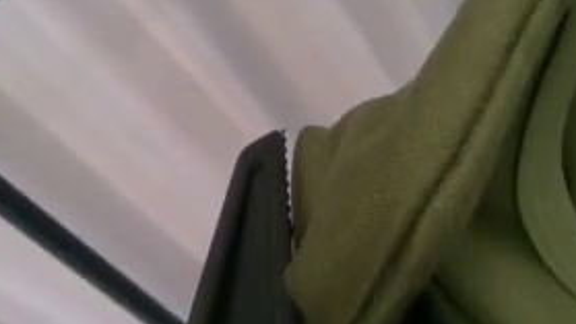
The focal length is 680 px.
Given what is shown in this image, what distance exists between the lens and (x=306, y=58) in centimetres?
130.5

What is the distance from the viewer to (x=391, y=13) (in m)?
1.321

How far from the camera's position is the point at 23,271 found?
129.8cm

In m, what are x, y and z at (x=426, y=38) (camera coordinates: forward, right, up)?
(1.379, 0.279, 0.251)

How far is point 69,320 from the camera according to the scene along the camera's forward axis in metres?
1.427

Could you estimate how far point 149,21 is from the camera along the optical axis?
3.696 feet

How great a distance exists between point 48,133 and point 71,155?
0.067 m

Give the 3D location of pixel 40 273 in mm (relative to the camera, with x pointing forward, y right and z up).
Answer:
(1316, -500, -226)

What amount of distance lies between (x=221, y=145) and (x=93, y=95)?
281 millimetres

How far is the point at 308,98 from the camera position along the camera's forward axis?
4.461ft

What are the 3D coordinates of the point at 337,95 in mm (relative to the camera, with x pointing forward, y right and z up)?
(1374, 101, 134)

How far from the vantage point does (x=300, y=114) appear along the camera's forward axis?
135.4 cm

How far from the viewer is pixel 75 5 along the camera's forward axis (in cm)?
106.4

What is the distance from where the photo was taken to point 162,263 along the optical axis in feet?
4.688
